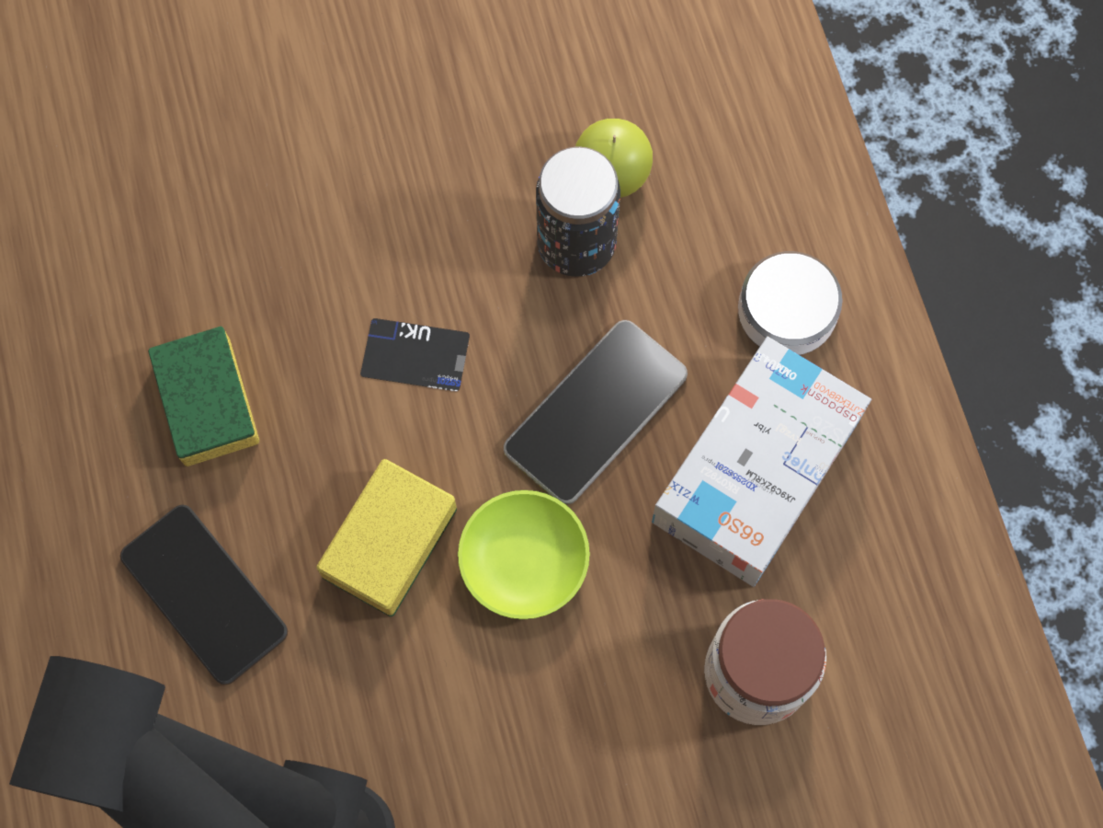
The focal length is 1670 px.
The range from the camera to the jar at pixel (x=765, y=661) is 1.24 m.
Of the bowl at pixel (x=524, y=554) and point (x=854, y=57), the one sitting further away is point (x=854, y=57).
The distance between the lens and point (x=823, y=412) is 1.35 m.
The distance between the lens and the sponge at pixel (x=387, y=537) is 1.34 m.
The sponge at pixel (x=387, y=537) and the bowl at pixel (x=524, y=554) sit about 0.11 m from each other.
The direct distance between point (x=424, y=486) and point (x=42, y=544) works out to 0.32 m.
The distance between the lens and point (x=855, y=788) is 1.31 m.
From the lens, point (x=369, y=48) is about 1.51 m away.
